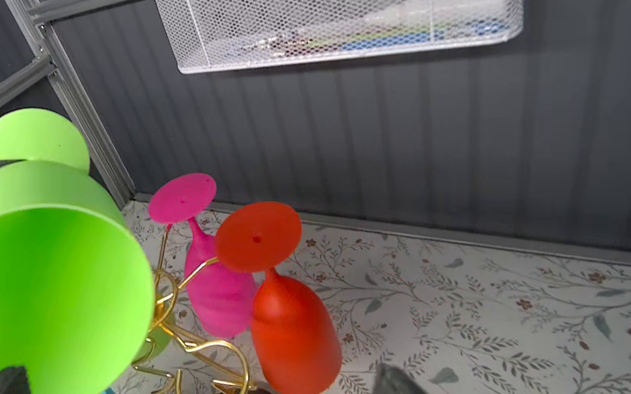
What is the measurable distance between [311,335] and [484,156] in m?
0.392

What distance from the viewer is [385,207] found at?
2.537ft

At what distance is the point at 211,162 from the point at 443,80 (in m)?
0.465

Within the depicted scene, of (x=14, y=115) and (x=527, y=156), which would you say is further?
(x=527, y=156)

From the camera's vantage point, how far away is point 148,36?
26.47 inches

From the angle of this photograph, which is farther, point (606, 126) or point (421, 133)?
point (421, 133)

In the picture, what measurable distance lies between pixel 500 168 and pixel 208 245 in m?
0.435

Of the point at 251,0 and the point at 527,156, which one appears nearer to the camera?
the point at 251,0

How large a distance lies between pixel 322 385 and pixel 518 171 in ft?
1.341

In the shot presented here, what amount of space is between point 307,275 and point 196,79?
37.9 cm

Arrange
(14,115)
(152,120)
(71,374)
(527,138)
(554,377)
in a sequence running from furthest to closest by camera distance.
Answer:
(152,120)
(527,138)
(554,377)
(14,115)
(71,374)

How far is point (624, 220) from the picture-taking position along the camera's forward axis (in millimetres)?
660

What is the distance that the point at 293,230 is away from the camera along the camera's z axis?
0.341 m

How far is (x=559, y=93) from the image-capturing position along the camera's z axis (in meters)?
0.570

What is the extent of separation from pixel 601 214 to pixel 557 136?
5.04 inches

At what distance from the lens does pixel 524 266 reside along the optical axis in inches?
26.22

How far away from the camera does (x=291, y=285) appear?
1.278 ft

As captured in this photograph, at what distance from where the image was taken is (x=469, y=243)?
709 millimetres

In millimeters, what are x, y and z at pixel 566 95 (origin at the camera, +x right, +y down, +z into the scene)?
(279, -116, 569)

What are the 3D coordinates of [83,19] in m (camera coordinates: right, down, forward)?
(-0.451, -0.327, 0.686)

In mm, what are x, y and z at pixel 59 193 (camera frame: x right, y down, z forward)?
(-94, 0, 132)

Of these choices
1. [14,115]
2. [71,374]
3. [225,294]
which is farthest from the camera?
[225,294]

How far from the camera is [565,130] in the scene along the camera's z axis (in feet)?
1.961
